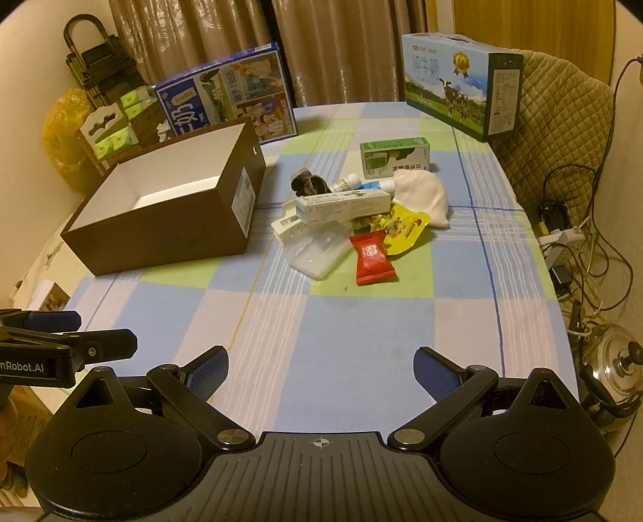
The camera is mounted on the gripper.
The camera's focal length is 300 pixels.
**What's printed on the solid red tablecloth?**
The tablecloth isn't solid red; it's a plaid pattern of mostly pale blue, white and green.

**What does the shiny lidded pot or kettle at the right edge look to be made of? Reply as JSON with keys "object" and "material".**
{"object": "lidded pot or kettle", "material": "metal"}

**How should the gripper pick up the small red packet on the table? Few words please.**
Pinch gently by a crimped end

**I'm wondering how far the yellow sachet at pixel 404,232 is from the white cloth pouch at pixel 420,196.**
about 0.060 m

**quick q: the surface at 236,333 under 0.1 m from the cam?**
no

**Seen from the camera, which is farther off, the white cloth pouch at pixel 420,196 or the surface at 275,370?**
the white cloth pouch at pixel 420,196

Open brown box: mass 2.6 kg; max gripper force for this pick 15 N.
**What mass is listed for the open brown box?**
The open brown box is listed at 2.6 kg.

